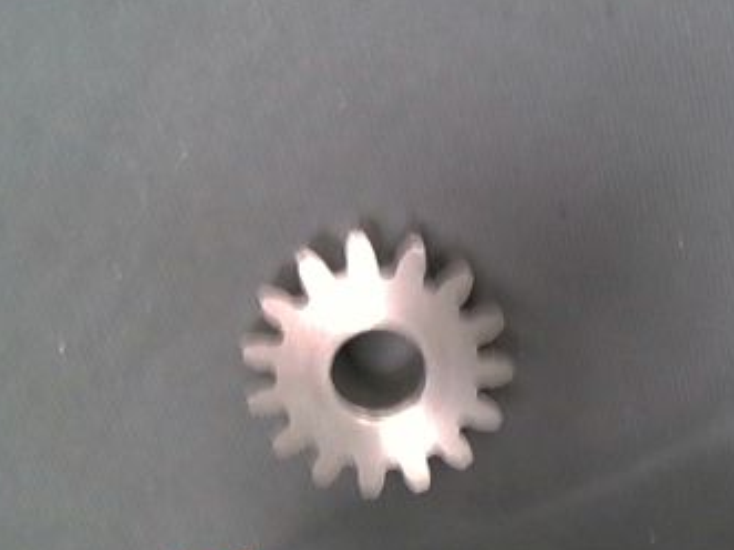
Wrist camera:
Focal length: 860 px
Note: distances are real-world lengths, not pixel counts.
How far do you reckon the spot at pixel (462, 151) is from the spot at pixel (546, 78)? about 1.9 centimetres
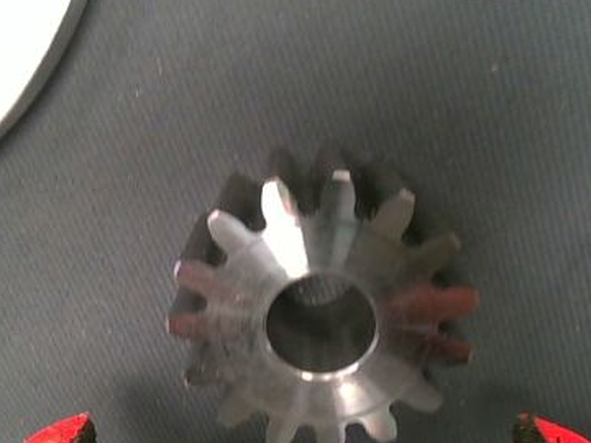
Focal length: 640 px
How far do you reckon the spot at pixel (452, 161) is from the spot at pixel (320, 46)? about 2.7 centimetres
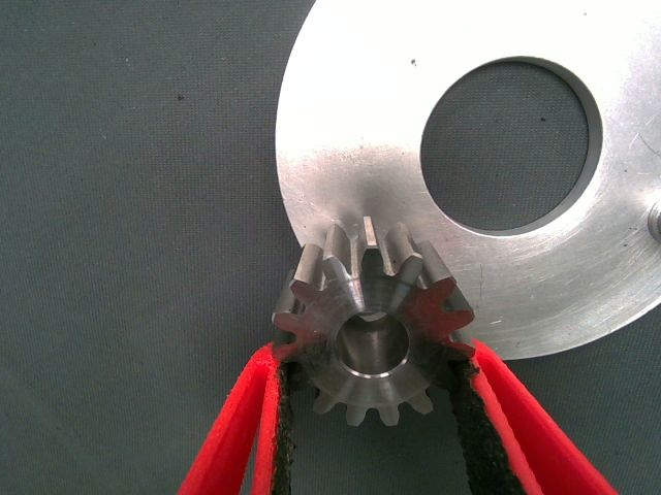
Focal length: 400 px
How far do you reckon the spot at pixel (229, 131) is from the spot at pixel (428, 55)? about 6.2 centimetres
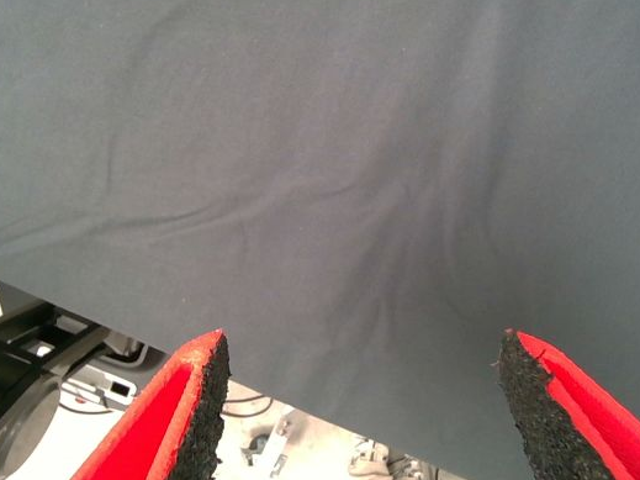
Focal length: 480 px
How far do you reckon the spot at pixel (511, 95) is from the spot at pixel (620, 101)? about 5.3 centimetres
